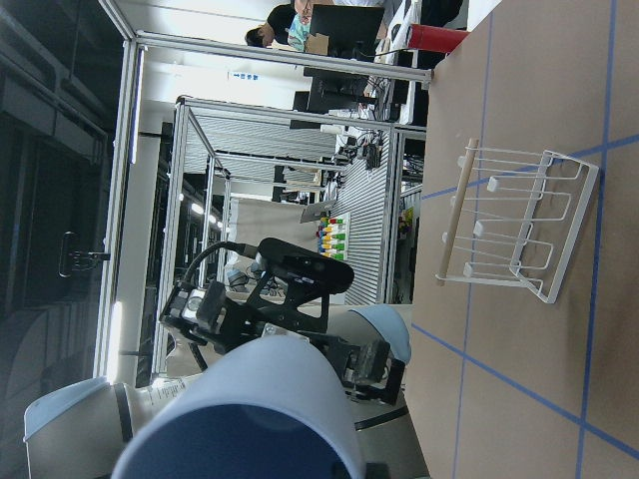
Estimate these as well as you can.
I'm trying to tell which is farther from the camera, the surface at (361, 308) or the cup near (250, 418).
The surface at (361, 308)

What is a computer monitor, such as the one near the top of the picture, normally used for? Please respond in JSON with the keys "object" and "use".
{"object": "computer monitor", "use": "displaying images and text from a computer"}

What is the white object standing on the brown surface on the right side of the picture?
It is a white wire rack.

How far away does the surface at (227, 396) sit from the point where this was shot? Roughly is fine.
0.14 meters

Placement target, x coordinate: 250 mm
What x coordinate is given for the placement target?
250 mm

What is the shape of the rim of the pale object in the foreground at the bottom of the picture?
The rim is rounded, appearing as a curved oval.

Are the camera and the surface at (348, 30) separated by more than 1 meter? Write 1 for yes and 0 for no.
1

